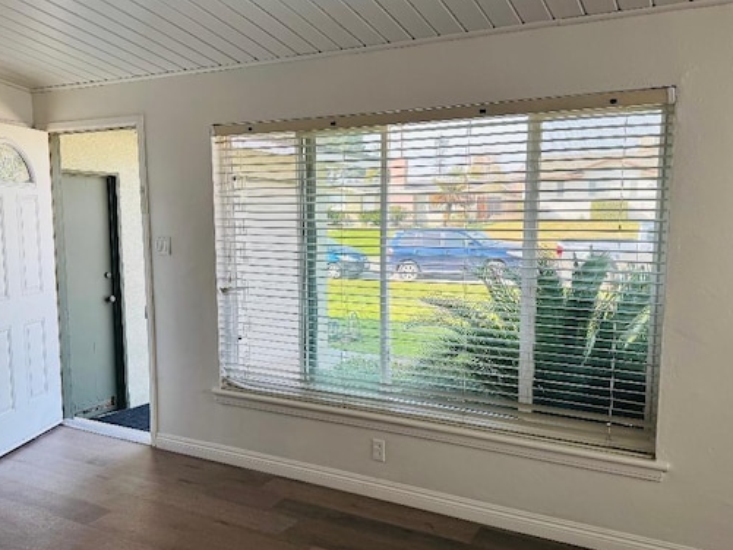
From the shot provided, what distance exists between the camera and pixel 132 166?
17.2 feet

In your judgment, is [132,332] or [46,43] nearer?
[46,43]

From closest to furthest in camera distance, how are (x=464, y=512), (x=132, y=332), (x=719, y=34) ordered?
(x=719, y=34) < (x=464, y=512) < (x=132, y=332)

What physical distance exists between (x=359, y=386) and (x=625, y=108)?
1.85 m

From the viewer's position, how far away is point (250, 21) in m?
2.84

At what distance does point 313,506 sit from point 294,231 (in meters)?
1.48

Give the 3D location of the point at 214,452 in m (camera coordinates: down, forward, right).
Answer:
(1.09, 3.71, -0.93)

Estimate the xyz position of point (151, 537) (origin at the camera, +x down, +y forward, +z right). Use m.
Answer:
(1.22, 2.78, -1.00)

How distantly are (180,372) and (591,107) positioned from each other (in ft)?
9.02

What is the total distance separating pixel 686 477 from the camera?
255cm

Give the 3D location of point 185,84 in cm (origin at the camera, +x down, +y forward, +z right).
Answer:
(-111, 359, -106)

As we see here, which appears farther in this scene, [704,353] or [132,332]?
[132,332]

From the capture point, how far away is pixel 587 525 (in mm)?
2750

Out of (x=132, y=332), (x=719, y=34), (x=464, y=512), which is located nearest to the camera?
(x=719, y=34)

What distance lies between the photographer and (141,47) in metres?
3.25

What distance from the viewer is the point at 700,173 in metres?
2.45

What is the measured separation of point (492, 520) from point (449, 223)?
1.45 metres

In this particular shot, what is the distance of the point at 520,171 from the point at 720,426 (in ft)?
4.40

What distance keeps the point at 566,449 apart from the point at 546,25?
185cm

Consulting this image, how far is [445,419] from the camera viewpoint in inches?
120

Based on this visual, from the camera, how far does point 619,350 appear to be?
270cm

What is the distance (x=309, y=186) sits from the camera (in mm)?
3348

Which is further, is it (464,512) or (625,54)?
(464,512)
